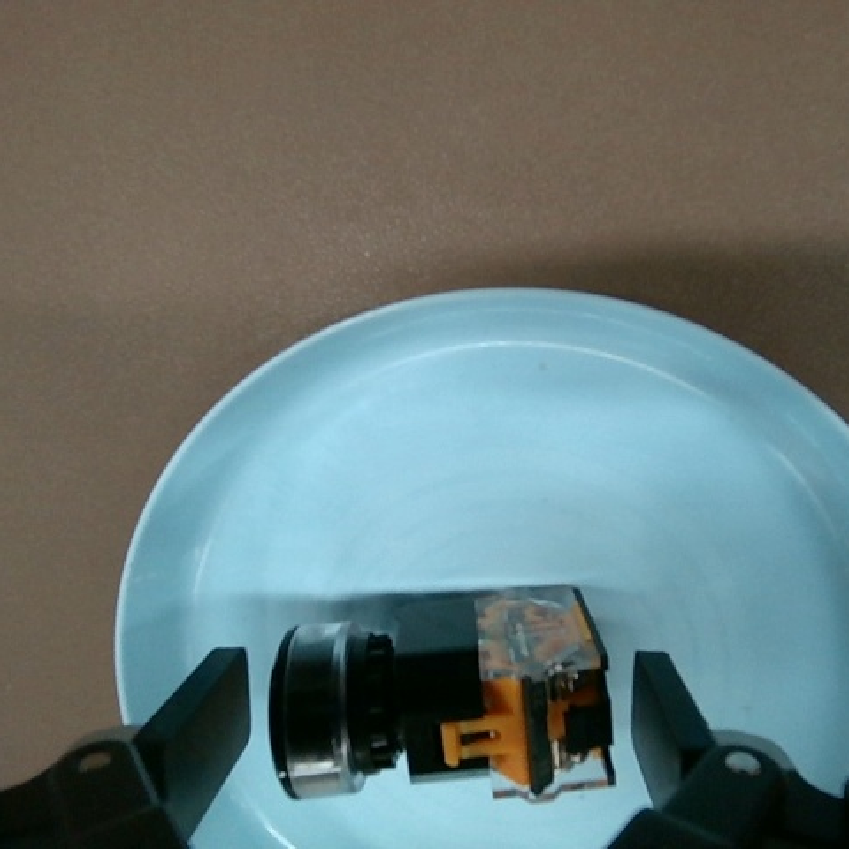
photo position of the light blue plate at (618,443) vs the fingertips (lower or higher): higher
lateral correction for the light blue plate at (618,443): right
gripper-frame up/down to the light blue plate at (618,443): up 2.4 in
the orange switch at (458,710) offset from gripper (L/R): right 0.2 in
